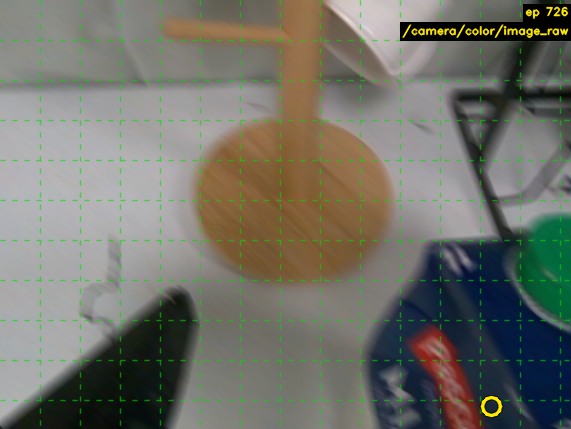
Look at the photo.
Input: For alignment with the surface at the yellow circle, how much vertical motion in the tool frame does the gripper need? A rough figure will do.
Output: 4 cm down
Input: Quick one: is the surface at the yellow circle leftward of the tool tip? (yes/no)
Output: no
